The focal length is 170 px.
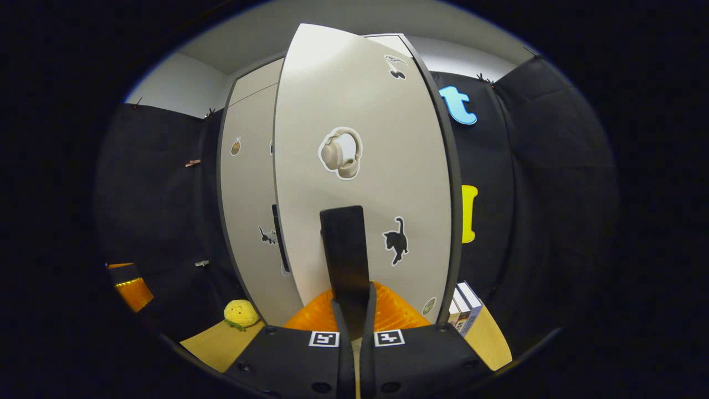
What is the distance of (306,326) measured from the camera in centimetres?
7.4

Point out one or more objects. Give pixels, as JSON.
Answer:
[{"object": "wooden floor", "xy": [213, 346]}, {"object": "black cloth wall", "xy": [166, 216]}, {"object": "small yellow plush toy", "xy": [241, 314]}]
